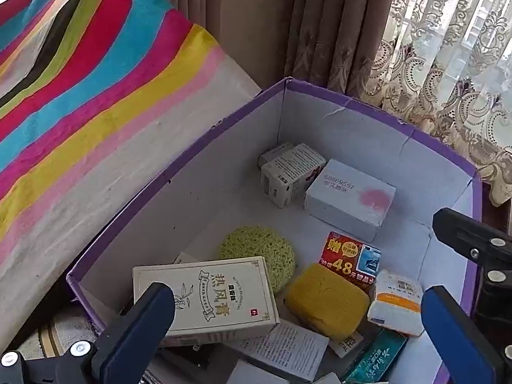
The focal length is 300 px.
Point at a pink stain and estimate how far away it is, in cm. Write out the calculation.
Pixel: (378, 198)
Endpoints: (359, 192), (389, 205)
Span in pixels = sqrt((389 - 359)^2 + (205 - 192)^2) = 33 px
Actual span ≈ 3.8 cm
Depth = focal length * actual span / span in pixels = 300 * 3.8 / 33 = 34.5 cm
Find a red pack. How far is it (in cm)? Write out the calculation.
Pixel: (350, 257)
Endpoints: (323, 248), (375, 272)
Span in pixels = sqrt((375 - 323)^2 + (272 - 248)^2) = 57 px
Actual span ≈ 5.7 cm
Depth = focal length * actual span / span in pixels = 300 * 5.7 / 57 = 30.0 cm
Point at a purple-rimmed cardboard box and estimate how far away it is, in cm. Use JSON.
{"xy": [431, 166], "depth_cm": 30.8}
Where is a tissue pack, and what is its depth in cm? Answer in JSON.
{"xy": [397, 303], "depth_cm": 23.7}
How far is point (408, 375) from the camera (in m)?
0.199
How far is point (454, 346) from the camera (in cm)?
7.5
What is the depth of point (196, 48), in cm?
31.3
